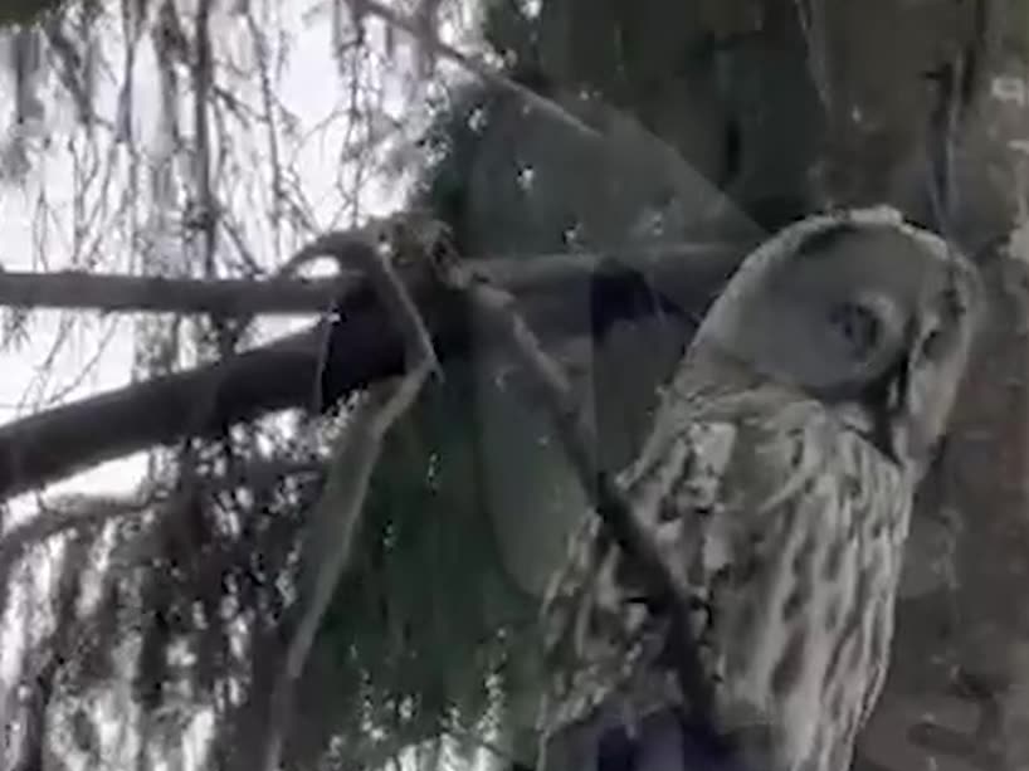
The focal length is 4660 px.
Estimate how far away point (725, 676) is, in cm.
313.5
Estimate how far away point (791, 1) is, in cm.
312.7
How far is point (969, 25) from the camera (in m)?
3.117
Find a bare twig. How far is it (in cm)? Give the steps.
Pixel: (610, 506)
Edges: (484, 284), (713, 726)
Size in pixels = √((713 - 484)² + (726 - 284)²) = 498 px
True size ≈ 31.0 cm
Distance from the camera = focal length · true size / size in pixels = 4660 · 31.0 / 498 = 290.1 cm
